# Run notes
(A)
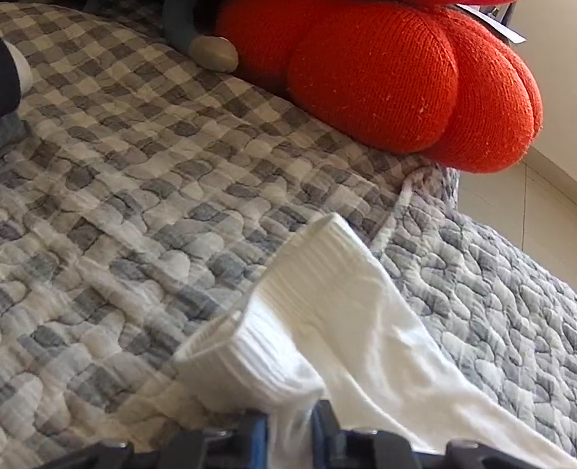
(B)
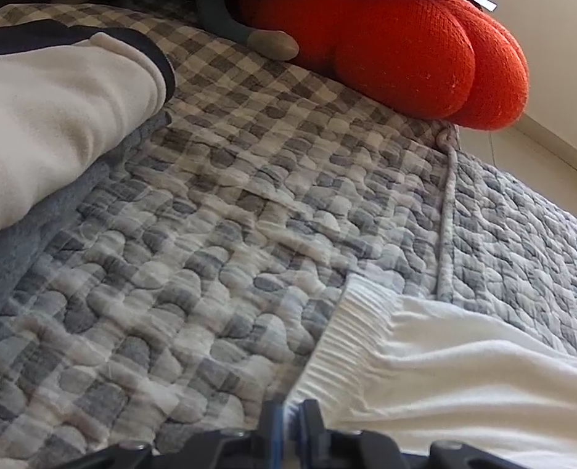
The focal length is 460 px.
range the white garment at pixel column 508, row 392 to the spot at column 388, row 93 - 31.3 centimeters
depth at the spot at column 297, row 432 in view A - 13.6 centimeters
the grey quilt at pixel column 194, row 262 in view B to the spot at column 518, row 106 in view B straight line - 41.8 centimeters
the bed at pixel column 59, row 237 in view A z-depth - 21.1 centimeters
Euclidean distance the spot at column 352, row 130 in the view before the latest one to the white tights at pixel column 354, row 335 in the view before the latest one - 22.6 centimeters
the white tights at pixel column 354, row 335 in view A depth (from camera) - 18.4 centimeters
